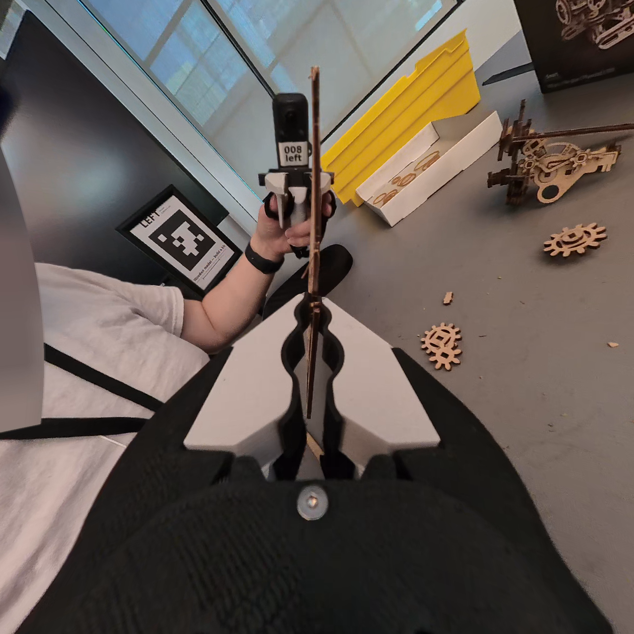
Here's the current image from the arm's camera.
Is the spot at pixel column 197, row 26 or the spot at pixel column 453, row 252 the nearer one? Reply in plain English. It looks like the spot at pixel column 453, row 252 is nearer.
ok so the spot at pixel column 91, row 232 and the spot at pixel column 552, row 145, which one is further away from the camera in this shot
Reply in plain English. The spot at pixel column 91, row 232 is more distant.
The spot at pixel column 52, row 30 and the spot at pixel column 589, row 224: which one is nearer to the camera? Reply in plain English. The spot at pixel column 589, row 224 is closest.
